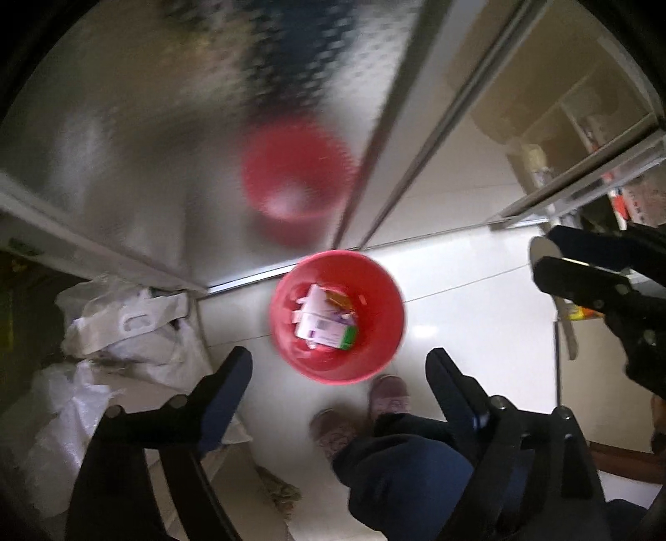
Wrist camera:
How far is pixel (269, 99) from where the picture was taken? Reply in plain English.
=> Estimated at 12.1 cm.
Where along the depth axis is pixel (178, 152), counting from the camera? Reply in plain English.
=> 13.4 cm.
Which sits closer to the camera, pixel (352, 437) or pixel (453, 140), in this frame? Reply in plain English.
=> Pixel (453, 140) is closest.
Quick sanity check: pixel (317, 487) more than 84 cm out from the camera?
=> No.
